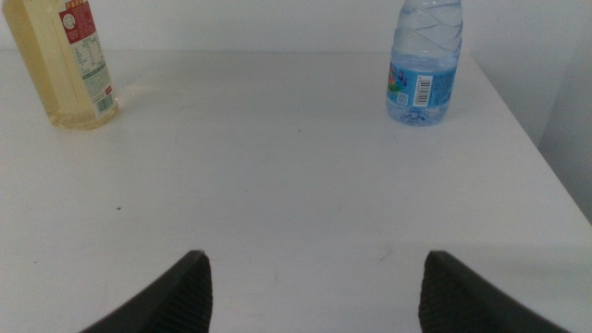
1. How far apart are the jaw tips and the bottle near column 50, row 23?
~377 millimeters
